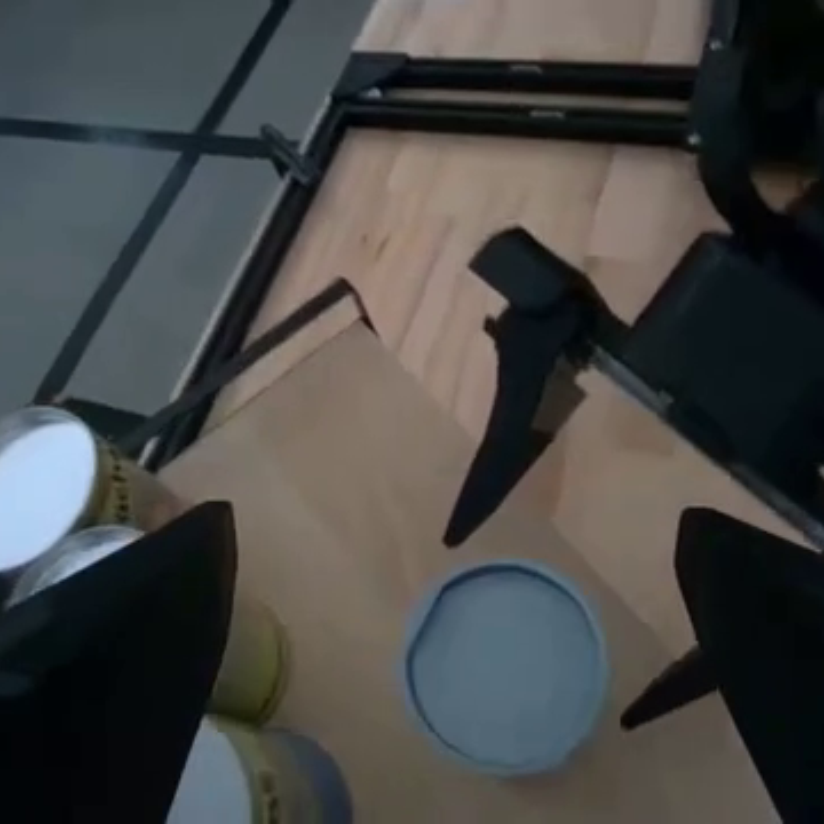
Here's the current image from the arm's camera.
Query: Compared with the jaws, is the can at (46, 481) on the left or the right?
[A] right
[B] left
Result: [B]
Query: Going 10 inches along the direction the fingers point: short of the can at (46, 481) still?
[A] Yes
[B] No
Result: [B]
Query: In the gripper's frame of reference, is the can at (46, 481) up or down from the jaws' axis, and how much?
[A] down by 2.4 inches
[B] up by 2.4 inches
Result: [A]
